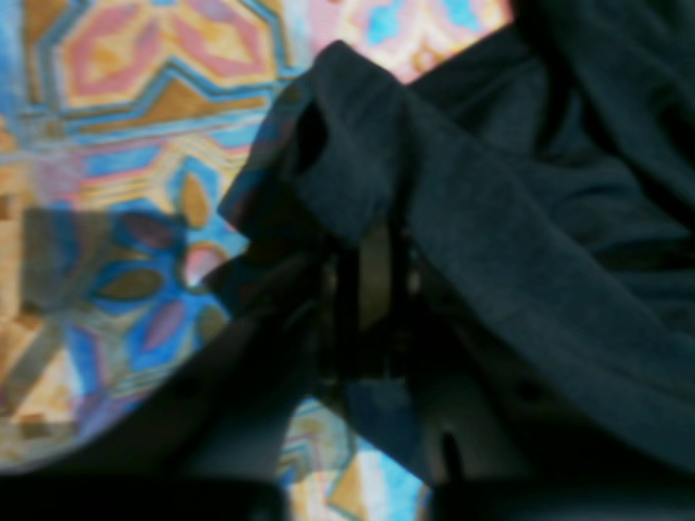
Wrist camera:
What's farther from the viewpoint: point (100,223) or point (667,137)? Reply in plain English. Seen from the camera, of point (100,223) and point (667,137) the further one is point (667,137).
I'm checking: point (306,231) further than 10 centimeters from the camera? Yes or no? yes
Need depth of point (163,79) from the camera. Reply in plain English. As far as I can tell, point (163,79) is 14.1 centimeters from the camera.
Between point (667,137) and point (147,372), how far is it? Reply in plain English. The straight-line distance between point (147,372) and point (667,137) is 22.5 centimeters.
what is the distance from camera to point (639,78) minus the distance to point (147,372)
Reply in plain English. The front-to-back separation from point (147,372) back to point (639,78) is 2.8 centimeters.
